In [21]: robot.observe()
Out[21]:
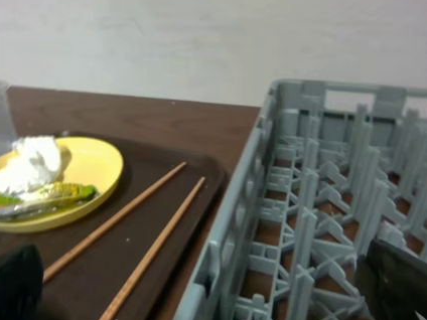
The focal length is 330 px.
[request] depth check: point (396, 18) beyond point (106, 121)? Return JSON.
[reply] {"answer": false}
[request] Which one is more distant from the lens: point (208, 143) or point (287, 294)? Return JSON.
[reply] {"answer": "point (208, 143)"}
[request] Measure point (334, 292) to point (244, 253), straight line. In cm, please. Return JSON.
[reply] {"answer_cm": 7.7}
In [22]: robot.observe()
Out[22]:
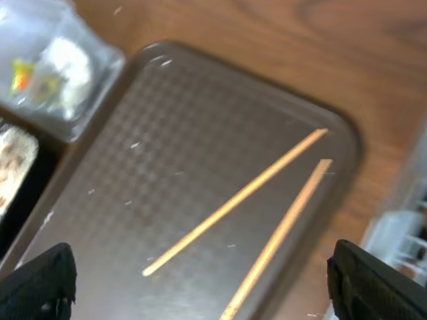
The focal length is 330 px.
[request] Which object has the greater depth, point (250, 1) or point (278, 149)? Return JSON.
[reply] {"answer": "point (250, 1)"}
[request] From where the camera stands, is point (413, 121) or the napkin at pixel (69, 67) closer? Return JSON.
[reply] {"answer": "point (413, 121)"}
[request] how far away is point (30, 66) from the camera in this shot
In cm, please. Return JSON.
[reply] {"answer_cm": 47.5}
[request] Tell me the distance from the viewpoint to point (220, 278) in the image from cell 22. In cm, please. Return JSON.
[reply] {"answer_cm": 33.1}
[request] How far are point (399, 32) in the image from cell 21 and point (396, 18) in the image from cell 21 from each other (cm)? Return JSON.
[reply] {"answer_cm": 2.1}
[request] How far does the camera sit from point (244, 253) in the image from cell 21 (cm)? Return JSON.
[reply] {"answer_cm": 28.2}
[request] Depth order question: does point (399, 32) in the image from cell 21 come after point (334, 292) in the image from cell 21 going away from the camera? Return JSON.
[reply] {"answer": true}
